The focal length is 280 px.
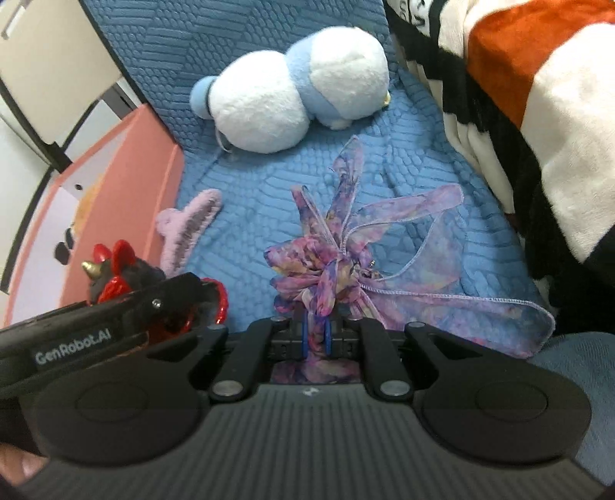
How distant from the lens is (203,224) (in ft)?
1.004

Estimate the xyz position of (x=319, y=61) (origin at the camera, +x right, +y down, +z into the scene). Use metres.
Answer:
(0.009, -0.169, 0.239)

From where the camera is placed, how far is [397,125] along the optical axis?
293 millimetres

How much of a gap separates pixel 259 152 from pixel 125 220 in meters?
0.180

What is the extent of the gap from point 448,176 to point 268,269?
0.602 feet

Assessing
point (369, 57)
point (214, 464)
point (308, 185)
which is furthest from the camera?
point (308, 185)

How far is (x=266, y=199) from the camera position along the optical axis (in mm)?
301

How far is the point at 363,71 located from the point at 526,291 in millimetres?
234

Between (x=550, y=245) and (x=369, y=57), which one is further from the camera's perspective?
(x=369, y=57)

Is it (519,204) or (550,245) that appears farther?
(519,204)

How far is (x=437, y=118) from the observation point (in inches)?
10.34

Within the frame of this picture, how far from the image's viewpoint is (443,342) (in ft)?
0.254

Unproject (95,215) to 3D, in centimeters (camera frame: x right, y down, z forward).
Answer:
(-20.5, -2.2, 22.1)

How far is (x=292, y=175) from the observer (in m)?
0.306

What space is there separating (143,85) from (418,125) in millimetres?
356

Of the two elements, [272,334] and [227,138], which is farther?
[227,138]

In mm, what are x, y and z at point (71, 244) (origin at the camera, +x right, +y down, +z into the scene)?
(-395, 9, 358)

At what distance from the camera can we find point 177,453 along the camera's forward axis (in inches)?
1.38

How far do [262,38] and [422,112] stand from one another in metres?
0.214

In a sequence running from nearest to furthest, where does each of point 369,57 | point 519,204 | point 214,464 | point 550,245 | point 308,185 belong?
1. point 214,464
2. point 550,245
3. point 519,204
4. point 369,57
5. point 308,185

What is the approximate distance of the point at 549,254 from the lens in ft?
0.431

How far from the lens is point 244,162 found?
1.153 ft

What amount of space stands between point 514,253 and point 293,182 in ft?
0.733
